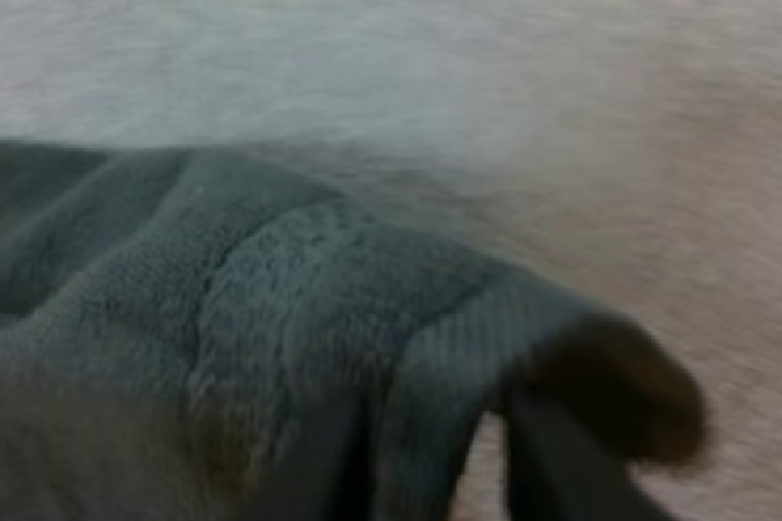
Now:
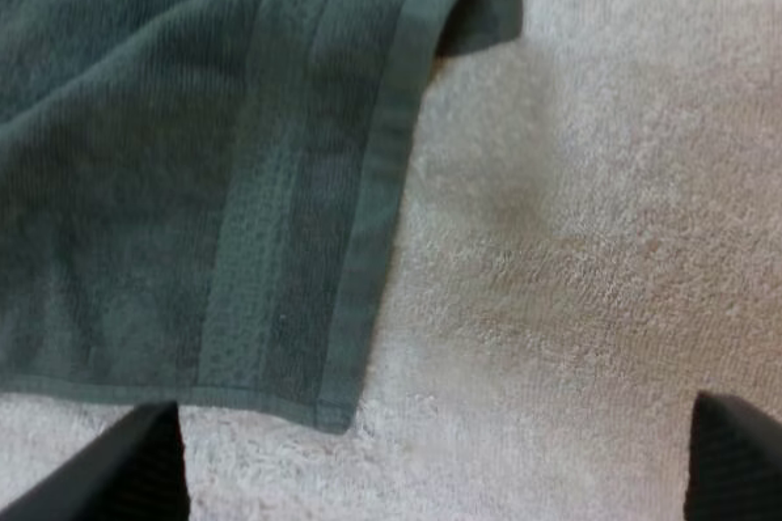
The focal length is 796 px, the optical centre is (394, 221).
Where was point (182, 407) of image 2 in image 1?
out of view
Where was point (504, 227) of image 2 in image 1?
out of view
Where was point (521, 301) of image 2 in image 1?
out of view
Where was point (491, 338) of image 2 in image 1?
out of view
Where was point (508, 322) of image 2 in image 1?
out of view
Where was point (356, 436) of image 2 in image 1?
out of view
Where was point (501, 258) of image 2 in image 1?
out of view
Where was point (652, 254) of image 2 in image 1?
out of view
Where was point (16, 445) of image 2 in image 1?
out of view
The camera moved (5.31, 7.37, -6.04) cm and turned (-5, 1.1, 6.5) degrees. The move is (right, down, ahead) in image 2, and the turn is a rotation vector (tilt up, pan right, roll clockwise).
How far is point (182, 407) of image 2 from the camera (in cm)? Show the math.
Match in image 1: out of view, so can't triangulate
Depth by eye ≈ 33.6 cm
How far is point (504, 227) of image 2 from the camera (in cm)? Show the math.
Match in image 1: out of view, so can't triangulate
Depth by eye ≈ 33.6 cm
